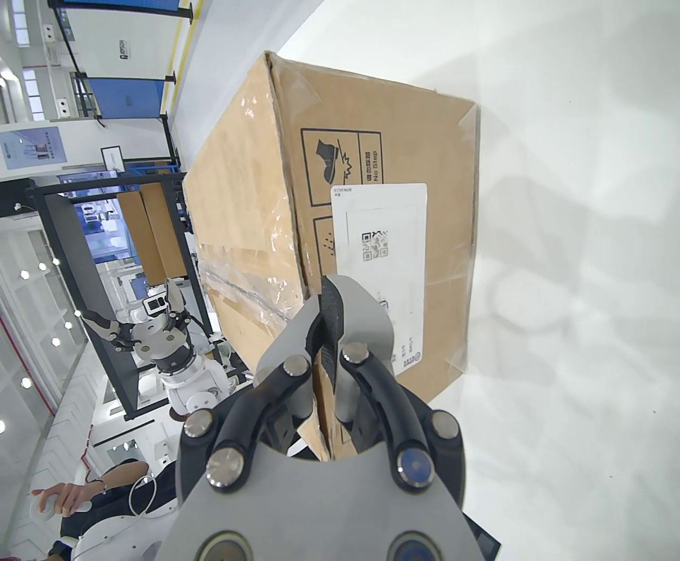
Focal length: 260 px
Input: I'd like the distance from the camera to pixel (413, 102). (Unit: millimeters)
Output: 137 mm
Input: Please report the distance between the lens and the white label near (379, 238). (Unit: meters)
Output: 0.147 m
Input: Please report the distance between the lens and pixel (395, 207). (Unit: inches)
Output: 5.8 in
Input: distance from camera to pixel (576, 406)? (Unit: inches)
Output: 6.9 in
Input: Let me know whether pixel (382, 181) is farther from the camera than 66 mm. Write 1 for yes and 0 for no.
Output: 1
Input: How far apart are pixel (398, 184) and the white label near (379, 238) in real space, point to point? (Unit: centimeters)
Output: 3.4 cm
